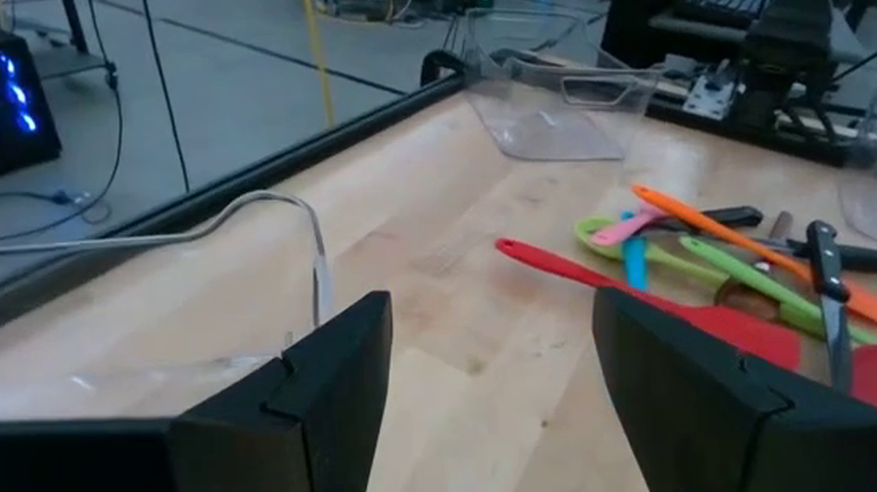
With the gripper as reference, the knife at (826,272) sits to the right.
Straight-line range from the fingertips to the red spoon at (757,337): 11.6 in.
The approach depth from the fingertips to the knife at (826,272) is about 9.7 in.
